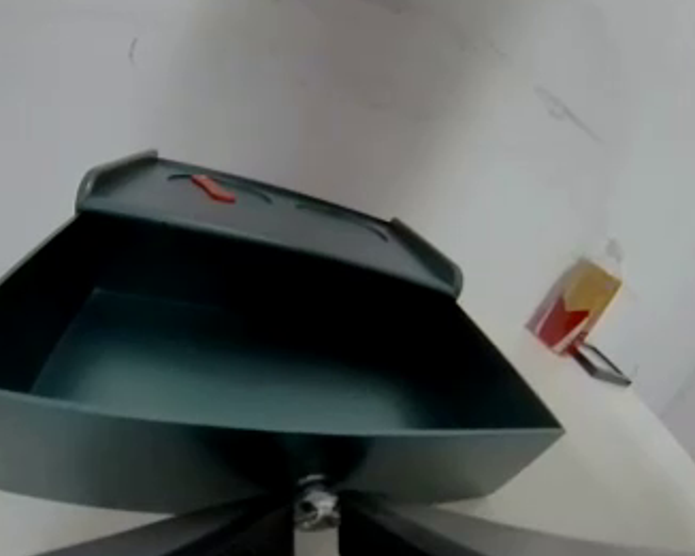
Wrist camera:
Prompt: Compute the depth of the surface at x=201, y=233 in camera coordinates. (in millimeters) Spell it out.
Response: one hundred sixty-two millimetres

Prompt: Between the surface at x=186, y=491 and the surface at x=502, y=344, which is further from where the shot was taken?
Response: the surface at x=502, y=344

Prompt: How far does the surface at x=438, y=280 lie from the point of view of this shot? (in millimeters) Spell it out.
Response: two hundred twenty-four millimetres

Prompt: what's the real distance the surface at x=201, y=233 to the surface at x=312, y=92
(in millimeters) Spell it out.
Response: two hundred ten millimetres

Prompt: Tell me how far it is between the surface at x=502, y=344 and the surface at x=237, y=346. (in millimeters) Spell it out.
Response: three hundred forty-three millimetres

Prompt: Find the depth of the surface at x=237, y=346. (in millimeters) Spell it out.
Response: one hundred seventy-nine millimetres

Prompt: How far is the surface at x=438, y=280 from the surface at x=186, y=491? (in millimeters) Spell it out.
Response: one hundred ninety-five millimetres

